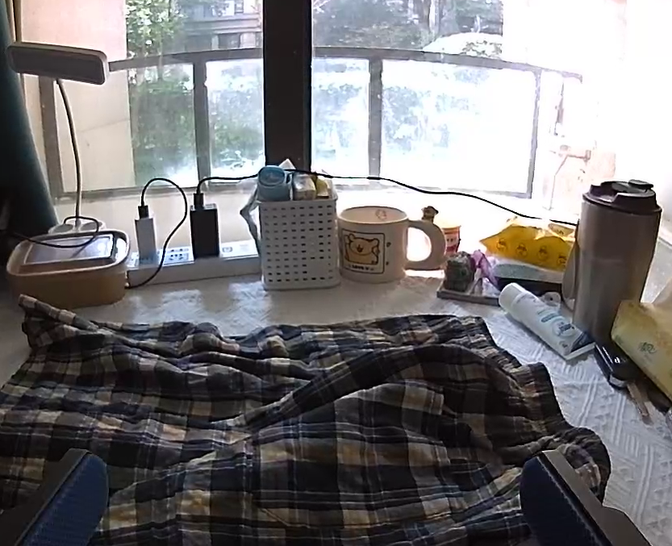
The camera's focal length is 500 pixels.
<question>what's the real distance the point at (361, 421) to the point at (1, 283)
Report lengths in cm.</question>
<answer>~62.8 cm</answer>
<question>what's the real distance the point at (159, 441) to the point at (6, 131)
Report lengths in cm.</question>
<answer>~52.7 cm</answer>
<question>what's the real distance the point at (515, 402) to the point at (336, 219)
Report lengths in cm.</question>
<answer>~34.7 cm</answer>
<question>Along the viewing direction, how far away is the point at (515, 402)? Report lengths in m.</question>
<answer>~0.322 m</answer>
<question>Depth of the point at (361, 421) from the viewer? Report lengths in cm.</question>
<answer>~30.1 cm</answer>
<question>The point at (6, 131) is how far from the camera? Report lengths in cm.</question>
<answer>~56.0 cm</answer>
